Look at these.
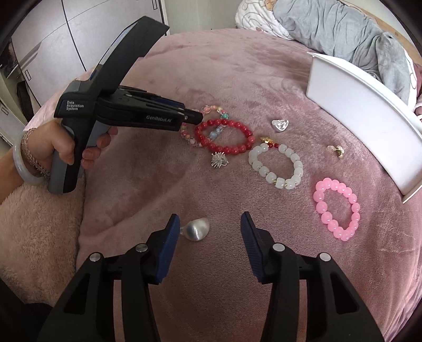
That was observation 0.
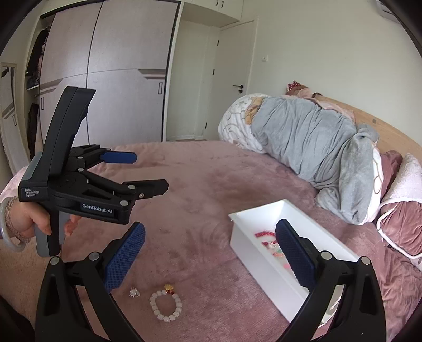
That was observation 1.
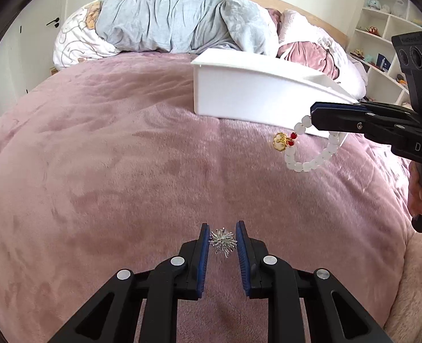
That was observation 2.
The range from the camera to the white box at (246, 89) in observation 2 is 248 mm.
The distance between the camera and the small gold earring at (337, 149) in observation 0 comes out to 167 mm.
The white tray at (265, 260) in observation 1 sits 240 mm from the camera.
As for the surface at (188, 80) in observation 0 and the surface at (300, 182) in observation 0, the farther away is the surface at (188, 80) in observation 0.
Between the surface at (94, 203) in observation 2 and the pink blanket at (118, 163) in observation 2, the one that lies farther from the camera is the pink blanket at (118, 163) in observation 2.
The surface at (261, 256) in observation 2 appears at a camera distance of 79 mm.
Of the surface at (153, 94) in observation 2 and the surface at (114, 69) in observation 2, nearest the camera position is the surface at (153, 94) in observation 2.
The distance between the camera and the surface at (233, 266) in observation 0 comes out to 117 mm.
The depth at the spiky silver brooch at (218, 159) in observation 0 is 181 mm.
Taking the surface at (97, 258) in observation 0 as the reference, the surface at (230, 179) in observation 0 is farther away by 105 mm.
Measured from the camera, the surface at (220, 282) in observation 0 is 110 mm away.
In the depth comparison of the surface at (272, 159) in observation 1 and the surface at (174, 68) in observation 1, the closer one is the surface at (272, 159) in observation 1.
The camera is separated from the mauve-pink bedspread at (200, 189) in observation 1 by 581 mm.
